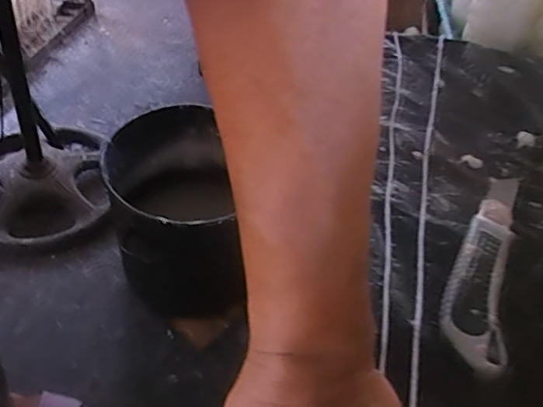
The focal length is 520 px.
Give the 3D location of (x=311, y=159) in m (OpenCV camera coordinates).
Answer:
(0.016, -0.017, 0.204)

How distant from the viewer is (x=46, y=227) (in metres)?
1.311

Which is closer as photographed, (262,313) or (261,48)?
(261,48)

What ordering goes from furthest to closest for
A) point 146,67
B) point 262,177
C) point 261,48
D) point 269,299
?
point 146,67, point 269,299, point 262,177, point 261,48

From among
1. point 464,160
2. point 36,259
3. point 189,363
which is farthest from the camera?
point 36,259

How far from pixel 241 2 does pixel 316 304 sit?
0.413 feet

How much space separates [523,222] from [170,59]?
1.738 m

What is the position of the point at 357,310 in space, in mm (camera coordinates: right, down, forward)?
(38, 48, 237)

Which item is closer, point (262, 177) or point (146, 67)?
point (262, 177)

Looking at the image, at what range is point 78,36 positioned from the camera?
1.997 meters

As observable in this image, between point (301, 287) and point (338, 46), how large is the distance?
0.329 ft

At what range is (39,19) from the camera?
6.373 feet

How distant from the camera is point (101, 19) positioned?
2.150 meters

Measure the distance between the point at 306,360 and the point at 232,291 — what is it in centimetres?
70.4

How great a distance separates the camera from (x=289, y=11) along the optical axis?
0.178 meters

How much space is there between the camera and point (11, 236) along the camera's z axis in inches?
49.87

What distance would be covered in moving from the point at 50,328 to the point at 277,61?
109.5cm

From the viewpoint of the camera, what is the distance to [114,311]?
1.153 metres

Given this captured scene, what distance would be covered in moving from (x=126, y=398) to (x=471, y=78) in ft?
2.879

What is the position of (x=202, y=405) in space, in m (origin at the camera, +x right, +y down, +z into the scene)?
(-0.139, 0.407, 1.042)

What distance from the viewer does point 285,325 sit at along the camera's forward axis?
9.25 inches

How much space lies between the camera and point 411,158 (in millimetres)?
411

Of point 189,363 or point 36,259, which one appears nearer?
point 189,363
